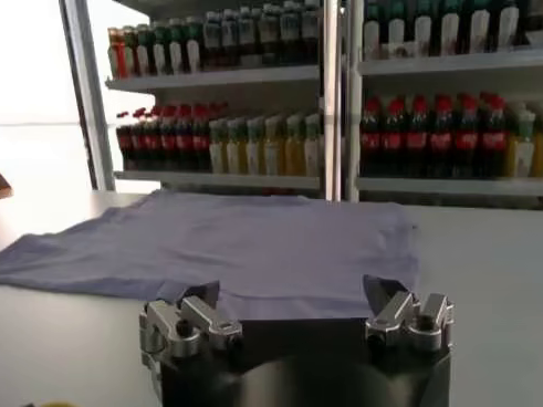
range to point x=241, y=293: 34 cm
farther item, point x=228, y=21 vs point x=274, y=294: point x=228, y=21
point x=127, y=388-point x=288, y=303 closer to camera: point x=127, y=388
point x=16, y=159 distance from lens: 250 cm
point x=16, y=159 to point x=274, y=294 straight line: 279 cm
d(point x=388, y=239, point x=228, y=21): 61 cm
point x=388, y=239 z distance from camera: 41 cm
